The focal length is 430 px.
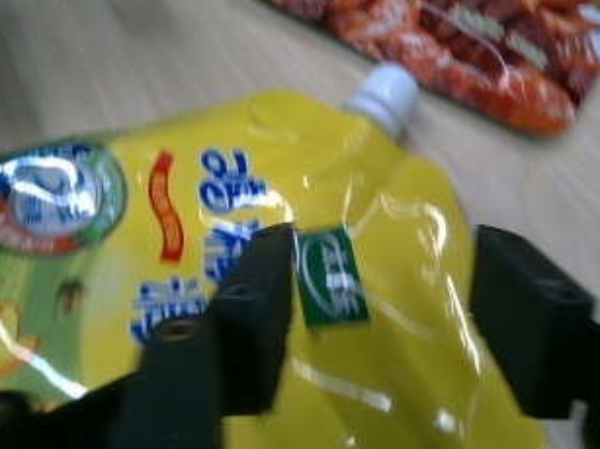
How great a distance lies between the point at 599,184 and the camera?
5.51 inches

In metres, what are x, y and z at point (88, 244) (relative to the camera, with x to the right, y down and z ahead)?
(-0.062, 0.006, 0.132)

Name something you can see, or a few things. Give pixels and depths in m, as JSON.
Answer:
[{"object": "pouch", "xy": [221, 186], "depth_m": 0.140}]

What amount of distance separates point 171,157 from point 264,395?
9.7 cm

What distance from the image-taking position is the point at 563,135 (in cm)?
15.0

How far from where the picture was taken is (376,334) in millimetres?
119

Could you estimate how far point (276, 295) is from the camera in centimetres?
7.7

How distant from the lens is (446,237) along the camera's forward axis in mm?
128

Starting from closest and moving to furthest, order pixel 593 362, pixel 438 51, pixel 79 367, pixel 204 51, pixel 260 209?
1. pixel 593 362
2. pixel 79 367
3. pixel 260 209
4. pixel 438 51
5. pixel 204 51

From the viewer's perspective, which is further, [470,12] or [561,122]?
[470,12]

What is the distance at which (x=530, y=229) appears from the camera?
0.447 ft

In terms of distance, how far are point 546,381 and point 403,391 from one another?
5.2 cm

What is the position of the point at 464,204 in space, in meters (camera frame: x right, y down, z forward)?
(0.057, -0.007, 0.143)

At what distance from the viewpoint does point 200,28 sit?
195mm

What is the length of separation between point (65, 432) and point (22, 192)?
102mm

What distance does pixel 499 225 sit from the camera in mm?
138

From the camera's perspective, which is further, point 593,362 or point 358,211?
point 358,211

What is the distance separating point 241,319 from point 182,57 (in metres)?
0.154
